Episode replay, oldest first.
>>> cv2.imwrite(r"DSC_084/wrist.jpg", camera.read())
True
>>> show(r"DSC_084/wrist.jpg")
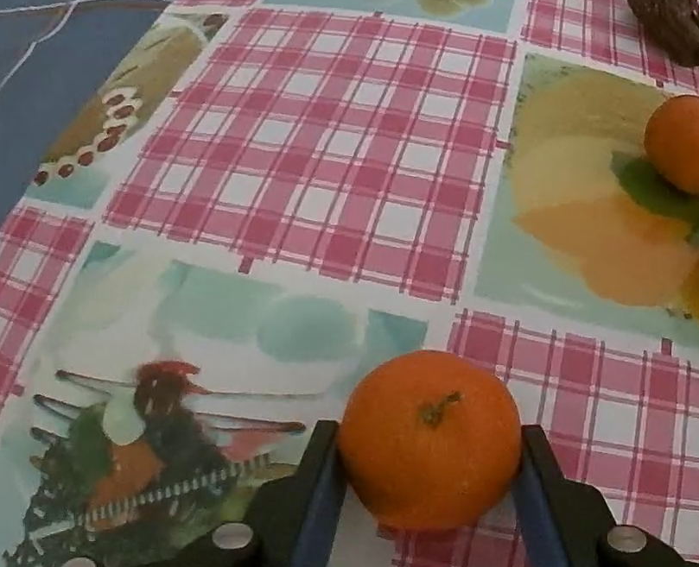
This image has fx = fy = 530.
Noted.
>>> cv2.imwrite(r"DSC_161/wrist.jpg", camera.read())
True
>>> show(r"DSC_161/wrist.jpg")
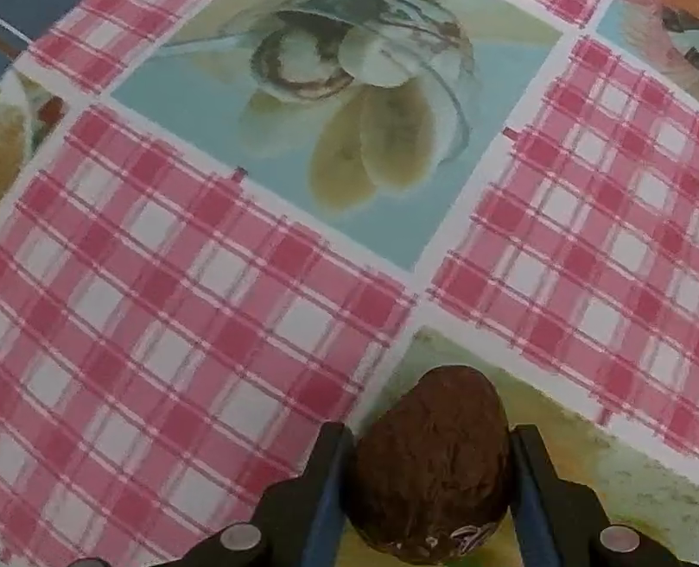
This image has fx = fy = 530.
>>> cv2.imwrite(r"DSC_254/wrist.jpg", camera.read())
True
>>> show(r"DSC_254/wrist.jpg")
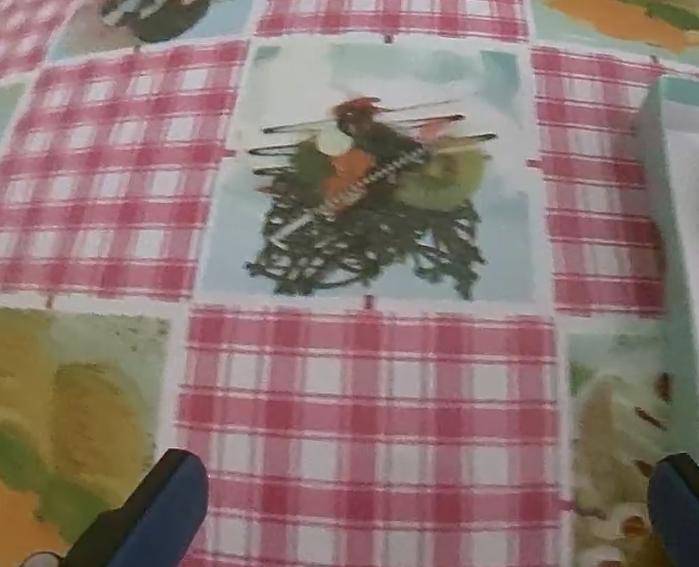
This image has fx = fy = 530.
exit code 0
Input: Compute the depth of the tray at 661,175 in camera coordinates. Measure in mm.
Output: 155mm
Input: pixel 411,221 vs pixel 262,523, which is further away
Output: pixel 411,221
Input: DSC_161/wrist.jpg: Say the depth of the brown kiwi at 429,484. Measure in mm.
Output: 92mm
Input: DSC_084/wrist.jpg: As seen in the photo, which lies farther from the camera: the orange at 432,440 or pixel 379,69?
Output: pixel 379,69
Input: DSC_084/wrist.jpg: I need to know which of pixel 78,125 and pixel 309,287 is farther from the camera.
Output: pixel 78,125
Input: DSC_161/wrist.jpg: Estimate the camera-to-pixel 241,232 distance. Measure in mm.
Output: 141mm
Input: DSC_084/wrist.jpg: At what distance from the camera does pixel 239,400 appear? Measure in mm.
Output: 132mm
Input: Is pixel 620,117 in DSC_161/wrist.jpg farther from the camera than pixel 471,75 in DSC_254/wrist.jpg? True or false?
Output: false
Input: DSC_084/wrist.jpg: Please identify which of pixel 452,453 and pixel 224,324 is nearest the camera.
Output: pixel 452,453
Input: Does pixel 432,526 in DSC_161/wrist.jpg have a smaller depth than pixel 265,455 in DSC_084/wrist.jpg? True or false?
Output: true
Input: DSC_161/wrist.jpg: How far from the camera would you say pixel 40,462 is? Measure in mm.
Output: 121mm
